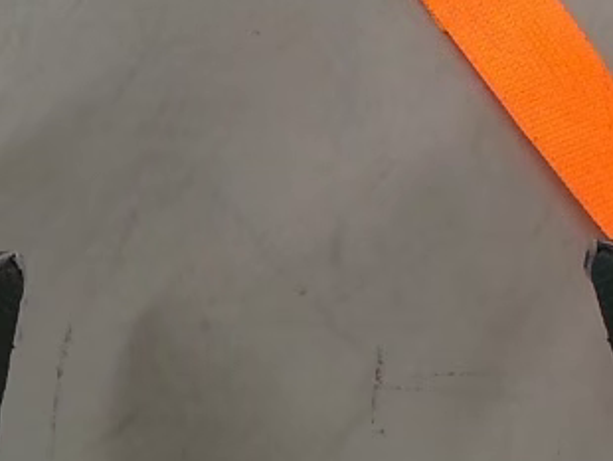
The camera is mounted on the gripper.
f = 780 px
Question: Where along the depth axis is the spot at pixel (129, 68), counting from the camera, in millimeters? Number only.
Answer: 140

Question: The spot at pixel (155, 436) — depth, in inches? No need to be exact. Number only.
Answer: 5

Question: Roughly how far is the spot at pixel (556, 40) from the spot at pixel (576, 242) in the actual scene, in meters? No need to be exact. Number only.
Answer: 0.04

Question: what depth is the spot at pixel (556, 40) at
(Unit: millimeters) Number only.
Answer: 153

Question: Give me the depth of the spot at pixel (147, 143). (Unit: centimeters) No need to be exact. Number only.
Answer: 14

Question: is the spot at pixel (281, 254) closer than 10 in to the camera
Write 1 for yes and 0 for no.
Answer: 1

